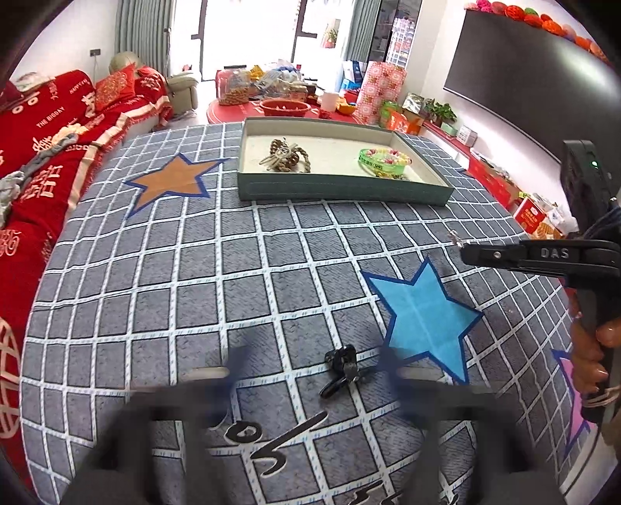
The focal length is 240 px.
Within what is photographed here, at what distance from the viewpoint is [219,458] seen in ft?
0.335

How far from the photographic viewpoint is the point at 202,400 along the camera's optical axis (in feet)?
0.220

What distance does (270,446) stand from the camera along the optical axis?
0.373ft

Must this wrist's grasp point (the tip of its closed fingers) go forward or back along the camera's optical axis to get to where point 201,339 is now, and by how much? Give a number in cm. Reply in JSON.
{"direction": "forward", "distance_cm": 2.0}

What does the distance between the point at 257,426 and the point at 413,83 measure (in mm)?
3076

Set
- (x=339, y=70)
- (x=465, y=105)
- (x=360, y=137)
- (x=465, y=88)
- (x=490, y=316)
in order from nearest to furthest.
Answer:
1. (x=490, y=316)
2. (x=360, y=137)
3. (x=465, y=88)
4. (x=465, y=105)
5. (x=339, y=70)

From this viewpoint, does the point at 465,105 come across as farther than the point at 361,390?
Yes

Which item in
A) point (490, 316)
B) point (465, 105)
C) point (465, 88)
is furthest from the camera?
point (465, 105)

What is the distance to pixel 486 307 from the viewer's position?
0.206 meters

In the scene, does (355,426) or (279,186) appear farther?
(279,186)

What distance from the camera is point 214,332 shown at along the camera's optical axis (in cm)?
15.6

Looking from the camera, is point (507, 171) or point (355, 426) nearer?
point (355, 426)

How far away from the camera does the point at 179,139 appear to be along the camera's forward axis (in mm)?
354

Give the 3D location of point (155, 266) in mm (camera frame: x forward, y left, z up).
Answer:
(181, 141, 0)

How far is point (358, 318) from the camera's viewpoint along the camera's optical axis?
18.1 cm

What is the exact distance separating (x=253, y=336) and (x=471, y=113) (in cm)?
254.3

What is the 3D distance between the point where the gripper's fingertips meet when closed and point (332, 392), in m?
0.048

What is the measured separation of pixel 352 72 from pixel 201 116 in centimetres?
191.2

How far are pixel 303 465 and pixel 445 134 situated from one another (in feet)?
7.990

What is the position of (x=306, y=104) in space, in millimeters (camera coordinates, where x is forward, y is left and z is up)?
(742, 25, 596)

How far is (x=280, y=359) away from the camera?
0.499 ft

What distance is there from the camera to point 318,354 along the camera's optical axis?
15.8 centimetres

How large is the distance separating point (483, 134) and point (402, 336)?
92.24 inches

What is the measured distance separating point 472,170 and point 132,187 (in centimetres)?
187.4

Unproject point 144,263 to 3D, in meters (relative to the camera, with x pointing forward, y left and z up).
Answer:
(0.181, 0.154, 0.003)

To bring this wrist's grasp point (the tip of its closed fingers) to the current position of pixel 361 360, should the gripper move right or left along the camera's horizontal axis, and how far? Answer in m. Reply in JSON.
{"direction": "right", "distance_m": 0.035}

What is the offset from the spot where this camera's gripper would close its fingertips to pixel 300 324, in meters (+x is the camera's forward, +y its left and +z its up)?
(0.040, 0.009, -0.008)
